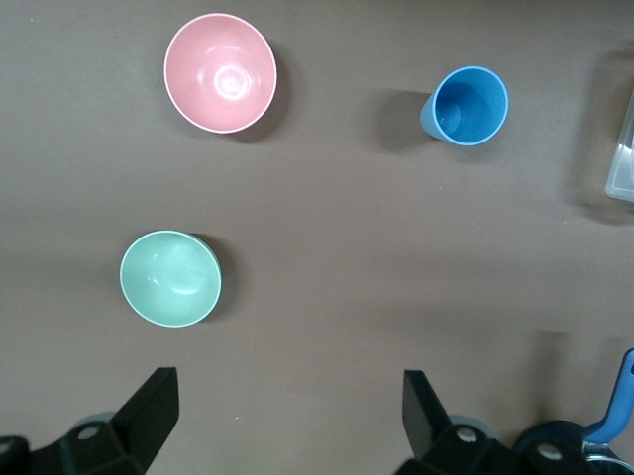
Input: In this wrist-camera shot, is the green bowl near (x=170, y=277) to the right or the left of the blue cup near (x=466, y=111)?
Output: Left.
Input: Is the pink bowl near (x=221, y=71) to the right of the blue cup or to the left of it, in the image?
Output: Left.
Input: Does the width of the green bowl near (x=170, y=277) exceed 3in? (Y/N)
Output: Y.
